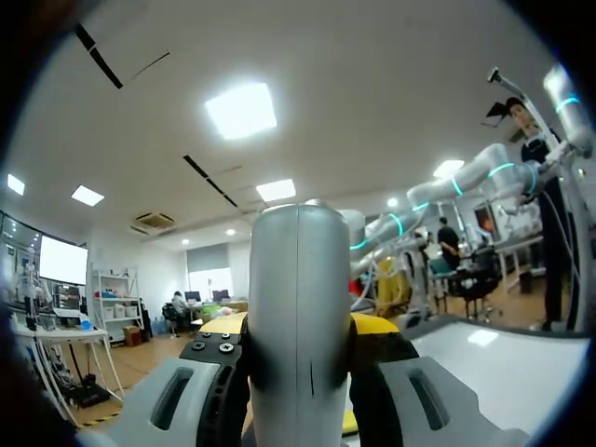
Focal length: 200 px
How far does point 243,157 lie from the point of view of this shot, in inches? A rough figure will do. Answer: I'd say 93in.
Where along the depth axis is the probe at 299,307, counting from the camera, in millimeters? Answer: 73mm.
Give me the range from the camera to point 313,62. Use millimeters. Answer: About 1247mm from the camera.
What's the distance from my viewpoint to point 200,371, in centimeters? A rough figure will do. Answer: I'd estimate 5cm.
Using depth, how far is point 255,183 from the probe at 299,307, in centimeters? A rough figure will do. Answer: 317cm or so.
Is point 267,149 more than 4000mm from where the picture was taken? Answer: no
